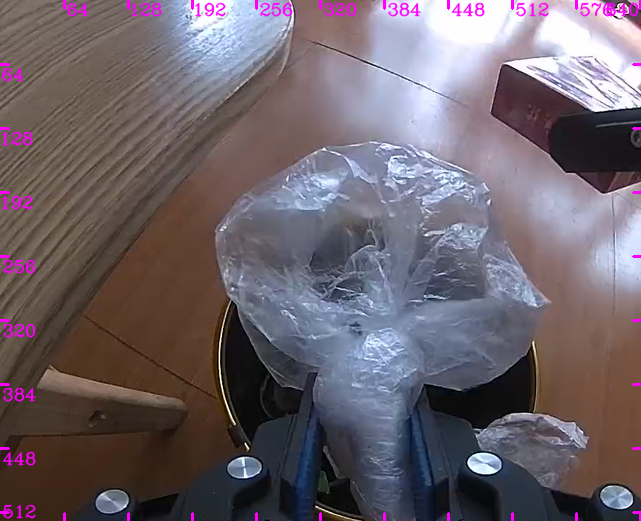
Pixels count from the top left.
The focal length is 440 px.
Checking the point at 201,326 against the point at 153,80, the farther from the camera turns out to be the point at 201,326.
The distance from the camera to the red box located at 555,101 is one hundred twenty-four millimetres.
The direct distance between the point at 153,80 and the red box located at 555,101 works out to one hundred thirty-six millimetres.
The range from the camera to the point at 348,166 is one hundred forty-two millimetres.
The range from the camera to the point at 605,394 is five hundred eighty-three millimetres.
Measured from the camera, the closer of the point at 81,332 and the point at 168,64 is the point at 168,64.
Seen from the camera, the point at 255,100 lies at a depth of one hundred fifty millimetres.
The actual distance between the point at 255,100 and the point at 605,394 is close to seven hundred twelve millimetres.
